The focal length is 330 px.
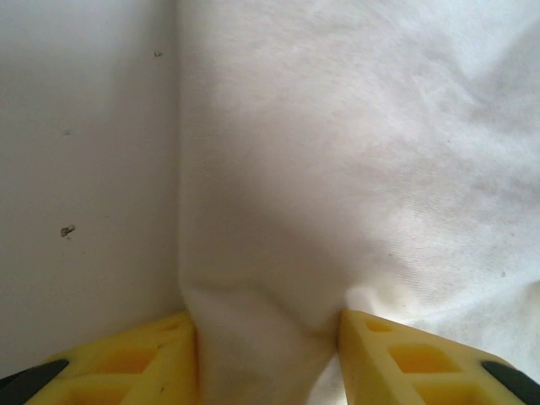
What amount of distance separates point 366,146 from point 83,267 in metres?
0.089

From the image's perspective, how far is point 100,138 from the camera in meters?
0.081

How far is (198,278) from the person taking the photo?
3.60 inches

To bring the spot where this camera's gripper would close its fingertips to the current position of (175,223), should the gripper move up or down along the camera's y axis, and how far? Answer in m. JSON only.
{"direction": "up", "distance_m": 0.029}

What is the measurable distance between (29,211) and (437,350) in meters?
0.094

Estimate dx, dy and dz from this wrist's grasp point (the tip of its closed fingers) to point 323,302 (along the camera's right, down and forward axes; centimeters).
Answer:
(1.5, -0.5, 0.6)

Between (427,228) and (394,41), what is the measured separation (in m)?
0.065

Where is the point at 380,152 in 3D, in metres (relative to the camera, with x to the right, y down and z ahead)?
(0.037, -0.017, 0.111)

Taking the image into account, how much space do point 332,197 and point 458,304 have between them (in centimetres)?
6.7

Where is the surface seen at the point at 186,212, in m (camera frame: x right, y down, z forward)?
(-0.022, 0.002, 0.091)

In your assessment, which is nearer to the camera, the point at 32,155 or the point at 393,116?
the point at 32,155

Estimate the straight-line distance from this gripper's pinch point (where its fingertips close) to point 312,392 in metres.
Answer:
0.025

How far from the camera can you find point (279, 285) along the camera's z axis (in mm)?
96

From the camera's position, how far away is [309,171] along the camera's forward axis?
0.101 meters

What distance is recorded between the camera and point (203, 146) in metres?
0.091

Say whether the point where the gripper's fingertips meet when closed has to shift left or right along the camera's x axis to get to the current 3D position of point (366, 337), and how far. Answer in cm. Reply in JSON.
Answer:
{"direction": "right", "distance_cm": 2.0}

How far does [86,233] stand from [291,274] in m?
0.055

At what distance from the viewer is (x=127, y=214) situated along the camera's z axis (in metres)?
0.085

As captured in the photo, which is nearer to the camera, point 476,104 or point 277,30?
point 277,30

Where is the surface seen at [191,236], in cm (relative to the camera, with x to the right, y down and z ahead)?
(-2.1, 0.9, 9.1)

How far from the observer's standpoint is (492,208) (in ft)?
0.427

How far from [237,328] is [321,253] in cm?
3.3

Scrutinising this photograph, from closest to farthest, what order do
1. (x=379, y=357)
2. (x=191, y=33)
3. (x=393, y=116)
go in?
(x=379, y=357) < (x=191, y=33) < (x=393, y=116)

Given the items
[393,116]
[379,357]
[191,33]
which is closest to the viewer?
[379,357]

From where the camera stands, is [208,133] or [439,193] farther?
[439,193]

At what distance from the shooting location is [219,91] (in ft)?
0.301

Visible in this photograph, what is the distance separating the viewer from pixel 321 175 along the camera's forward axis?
10.3 centimetres
